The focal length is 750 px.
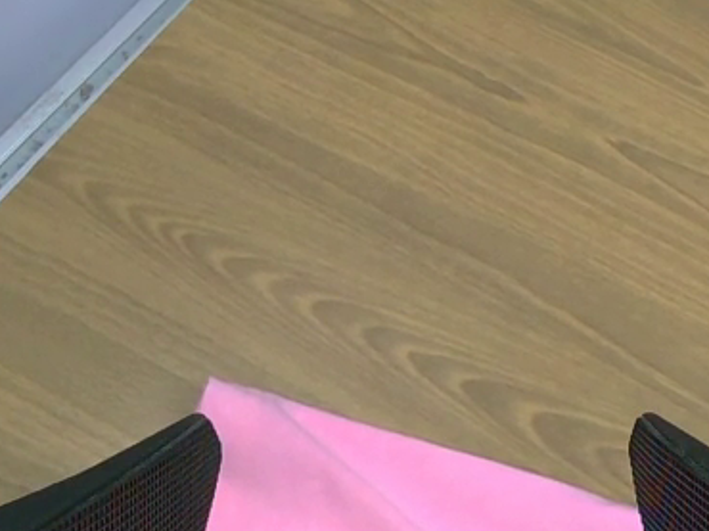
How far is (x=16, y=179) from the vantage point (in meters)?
0.37

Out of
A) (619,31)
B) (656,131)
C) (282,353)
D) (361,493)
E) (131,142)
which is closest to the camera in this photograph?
(361,493)

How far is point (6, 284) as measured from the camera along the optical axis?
0.34 meters

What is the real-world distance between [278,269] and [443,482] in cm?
12.3

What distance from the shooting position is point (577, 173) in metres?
0.40

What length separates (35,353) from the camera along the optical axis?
0.33 meters

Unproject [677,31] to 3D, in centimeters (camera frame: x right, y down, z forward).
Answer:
(19.7, -14.3, 45.1)

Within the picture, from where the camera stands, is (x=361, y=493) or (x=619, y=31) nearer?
(x=361, y=493)

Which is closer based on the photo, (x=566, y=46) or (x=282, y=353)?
(x=282, y=353)

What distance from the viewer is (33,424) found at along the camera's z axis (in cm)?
31.4

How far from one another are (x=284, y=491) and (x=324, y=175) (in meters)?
0.16

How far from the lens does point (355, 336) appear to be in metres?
0.34

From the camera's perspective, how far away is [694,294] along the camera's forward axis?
368 millimetres

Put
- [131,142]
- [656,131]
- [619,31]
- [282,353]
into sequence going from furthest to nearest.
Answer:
1. [619,31]
2. [656,131]
3. [131,142]
4. [282,353]

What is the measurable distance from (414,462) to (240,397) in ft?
0.26

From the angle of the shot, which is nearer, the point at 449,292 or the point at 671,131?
the point at 449,292

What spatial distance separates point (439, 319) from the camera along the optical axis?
35.0cm

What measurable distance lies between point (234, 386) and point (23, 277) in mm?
103

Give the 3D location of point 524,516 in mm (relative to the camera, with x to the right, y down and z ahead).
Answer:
(72, 108, 308)

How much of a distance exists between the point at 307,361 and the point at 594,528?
0.479 ft

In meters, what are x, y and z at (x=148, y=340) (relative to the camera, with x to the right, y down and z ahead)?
(-0.088, 0.033, 0.334)

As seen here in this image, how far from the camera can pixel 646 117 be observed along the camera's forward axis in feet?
1.37

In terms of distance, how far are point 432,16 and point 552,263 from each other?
0.16 m
